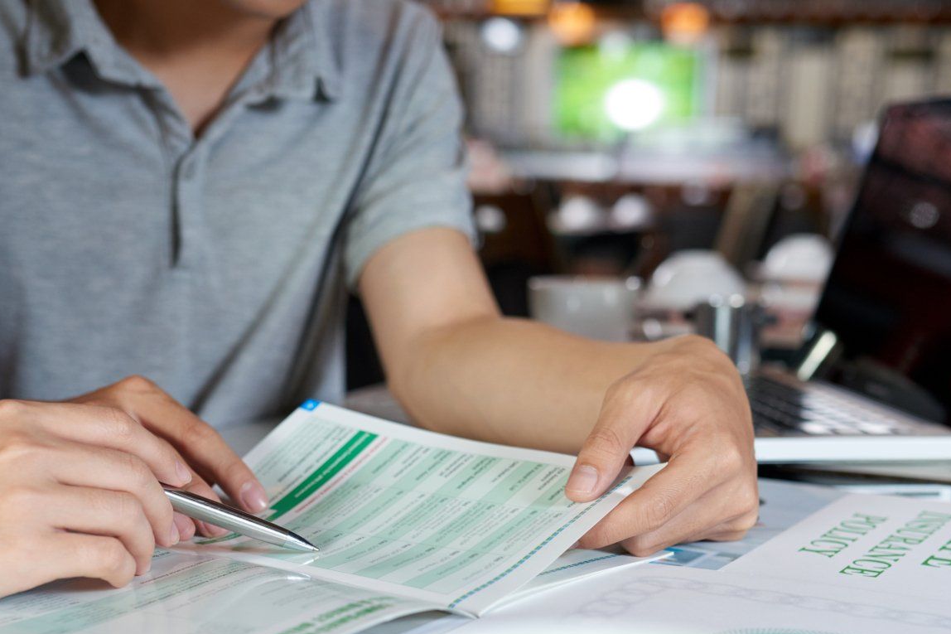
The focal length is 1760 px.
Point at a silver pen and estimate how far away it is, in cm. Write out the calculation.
Location: (236, 520)
Endpoints: (164, 492), (317, 549)
Size in the image = sqrt((317 - 164)^2 + (549 - 492)^2) = 163 px
Real size ≈ 7.3 cm
Depth = focal length * real size / size in the image = 1760 * 7.3 / 163 = 78.8 cm
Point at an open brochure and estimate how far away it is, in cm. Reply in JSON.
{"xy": [323, 599], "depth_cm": 73.3}
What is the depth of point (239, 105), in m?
1.120
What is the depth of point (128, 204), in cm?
112.1
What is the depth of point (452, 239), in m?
1.146
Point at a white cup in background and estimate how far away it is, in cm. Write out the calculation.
Location: (586, 304)
Endpoints: (528, 297), (634, 312)
Size in the image = sqrt((634 - 528)^2 + (312 - 297)^2) = 107 px
Real size ≈ 7.9 cm
Depth = focal length * real size / size in the image = 1760 * 7.9 / 107 = 129.9 cm
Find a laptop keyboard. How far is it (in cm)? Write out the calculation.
Location: (812, 411)
Endpoints: (750, 399), (907, 432)
Size in the image = sqrt((907 - 750)^2 + (432 - 399)^2) = 160 px
Real size ≈ 10.0 cm
Depth = focal length * real size / size in the image = 1760 * 10.0 / 160 = 110.0 cm
